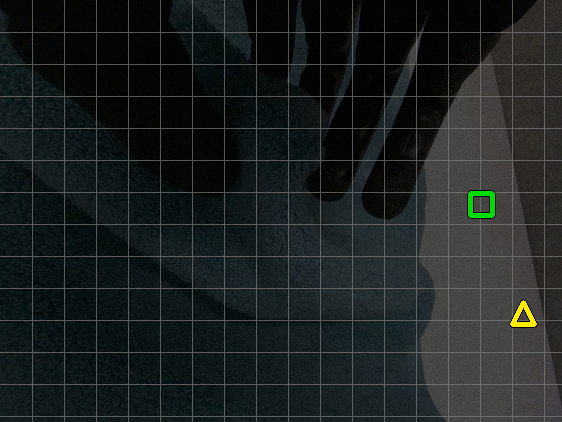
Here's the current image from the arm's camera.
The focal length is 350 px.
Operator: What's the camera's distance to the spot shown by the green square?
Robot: about 437 millimetres
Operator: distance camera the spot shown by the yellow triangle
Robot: about 433 millimetres
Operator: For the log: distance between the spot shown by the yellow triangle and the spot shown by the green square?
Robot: about 147 millimetres
